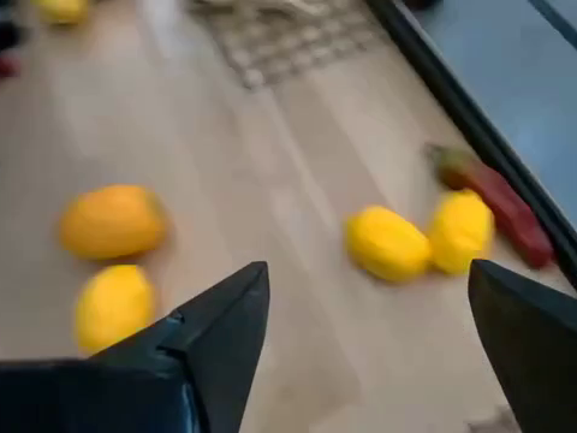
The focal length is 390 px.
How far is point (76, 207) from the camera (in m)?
0.28
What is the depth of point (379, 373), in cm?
29.1
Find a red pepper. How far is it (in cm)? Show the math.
Location: (499, 205)
Edges: (436, 145), (553, 257)
Span in pixels = sqrt((553 - 436)**2 + (257 - 145)**2) = 162 px
Real span ~ 13.5 cm
Depth = focal length * real span / span in pixels = 390 * 13.5 / 162 = 32.5 cm
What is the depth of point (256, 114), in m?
0.38
